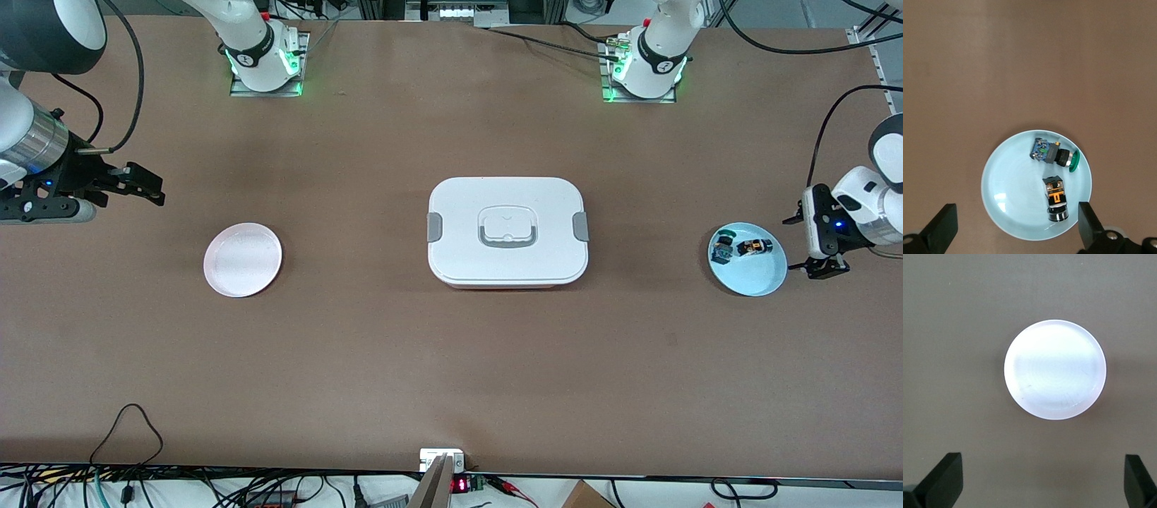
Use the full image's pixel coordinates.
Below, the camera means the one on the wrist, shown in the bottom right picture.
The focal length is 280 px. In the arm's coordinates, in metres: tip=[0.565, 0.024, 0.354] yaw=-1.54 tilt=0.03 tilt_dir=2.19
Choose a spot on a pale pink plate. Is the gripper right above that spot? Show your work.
Pale pink plate: pixel (1055, 369)
Where the gripper would land: (1061, 367)
Offset right in the picture ≈ -0.011 m
Offset up in the picture ≈ -0.003 m
Picture right, in the arm's axes = (cos(yaw), sin(yaw)) = (cos(-1.54), sin(-1.54)) = (0.031, -1.000)
Picture up, in the arm's axes = (-sin(yaw), cos(yaw)) = (1.000, 0.031)
Move = offset right · picture right + offset up · picture up = -0.011 · (0.031, -1.000) + (-0.003) · (1.000, 0.031) = (-0.003, 0.011) m
Goal = tip + move = (0.565, 0.024) + (-0.003, 0.011) = (0.562, 0.035) m
Distance to move = √((-0.003)² + 0.011²) = 0.011 m
Lined up (within 0.02 m)? 0.011 < 0.02, so yes
